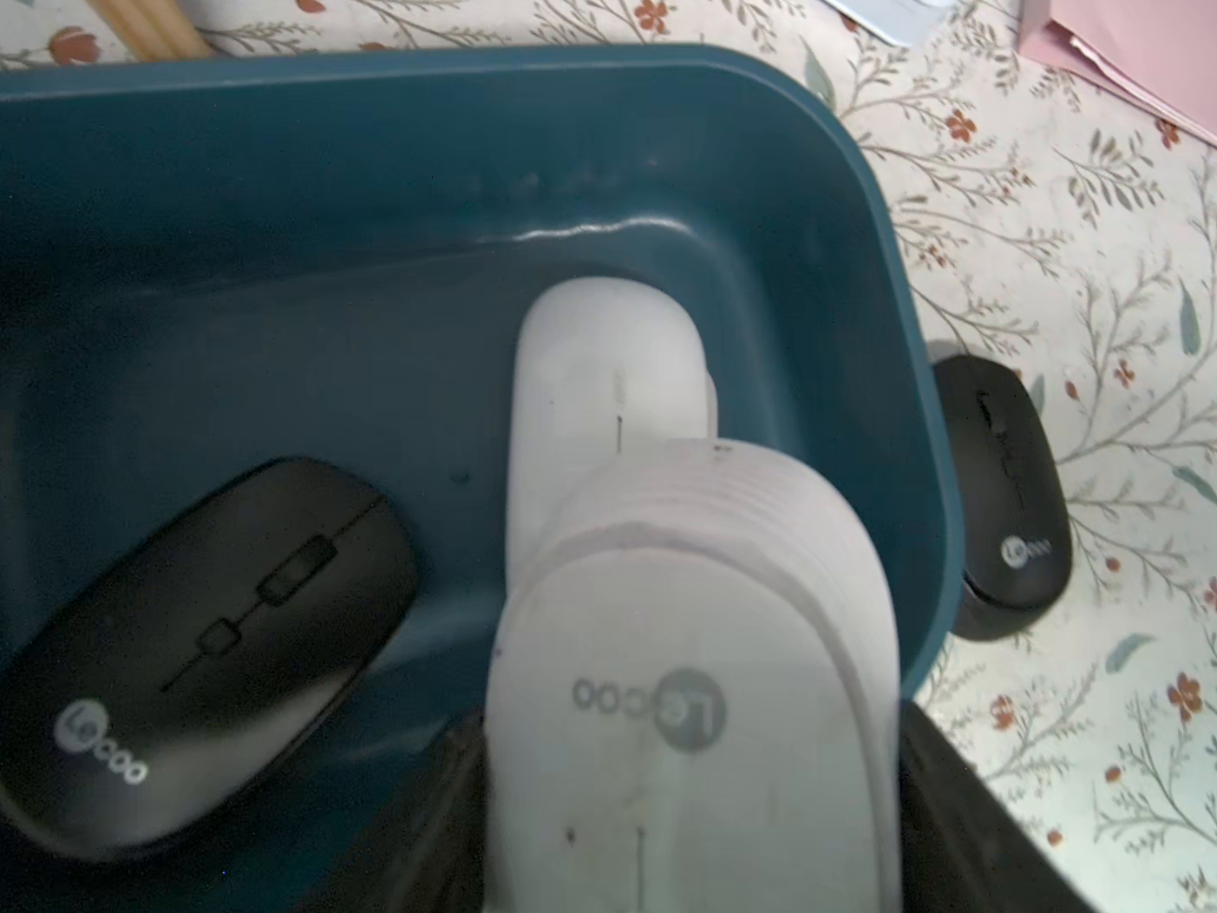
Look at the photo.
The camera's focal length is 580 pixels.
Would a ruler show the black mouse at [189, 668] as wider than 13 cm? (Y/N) N
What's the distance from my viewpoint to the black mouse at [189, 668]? Roughly 128 mm
